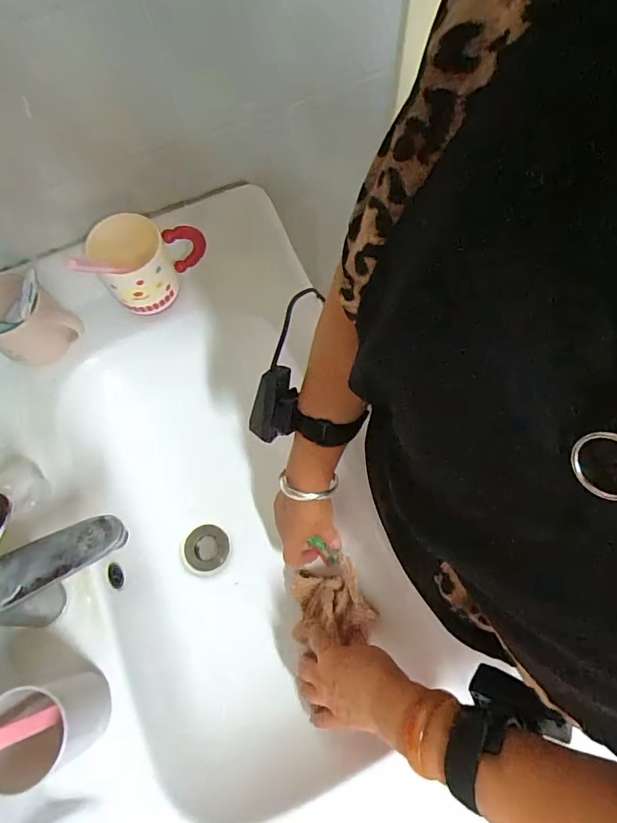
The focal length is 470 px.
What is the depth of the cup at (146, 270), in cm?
57.4
